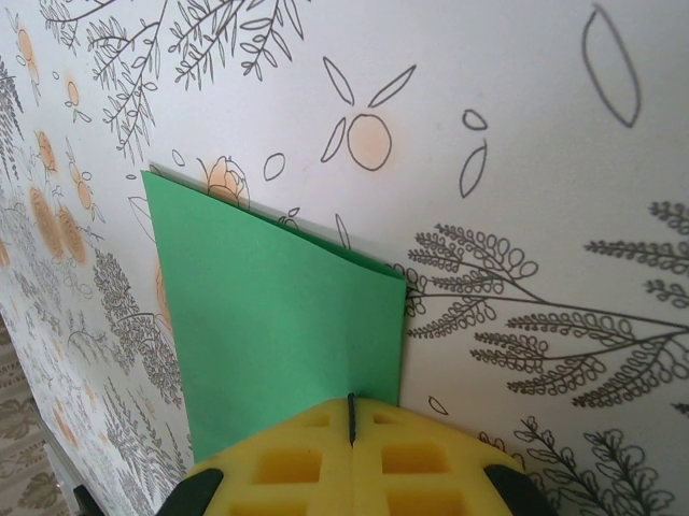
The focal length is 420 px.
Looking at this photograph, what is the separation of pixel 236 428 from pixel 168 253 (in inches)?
2.44

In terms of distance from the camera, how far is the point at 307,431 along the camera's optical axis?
73 mm

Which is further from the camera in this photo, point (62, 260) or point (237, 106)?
point (62, 260)

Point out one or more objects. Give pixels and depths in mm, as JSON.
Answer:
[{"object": "green paper", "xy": [275, 324], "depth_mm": 103}]

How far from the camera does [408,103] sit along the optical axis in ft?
0.20

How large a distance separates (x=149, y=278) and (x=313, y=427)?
103 millimetres

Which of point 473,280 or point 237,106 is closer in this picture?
point 473,280

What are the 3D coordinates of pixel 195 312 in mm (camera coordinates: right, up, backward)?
(-48, -17, -132)

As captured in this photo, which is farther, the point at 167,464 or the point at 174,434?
the point at 167,464

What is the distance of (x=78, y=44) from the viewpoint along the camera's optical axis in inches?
5.21

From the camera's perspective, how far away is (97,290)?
202 millimetres

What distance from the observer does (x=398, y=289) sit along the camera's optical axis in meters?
0.07

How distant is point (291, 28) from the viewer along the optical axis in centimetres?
7.3

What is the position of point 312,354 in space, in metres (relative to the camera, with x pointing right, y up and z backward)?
(-0.008, -0.022, -0.096)

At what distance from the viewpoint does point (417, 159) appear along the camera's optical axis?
64 millimetres

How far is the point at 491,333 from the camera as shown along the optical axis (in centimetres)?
6.5

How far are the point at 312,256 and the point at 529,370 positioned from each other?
0.04 metres

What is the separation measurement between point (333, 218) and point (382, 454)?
1.66 inches
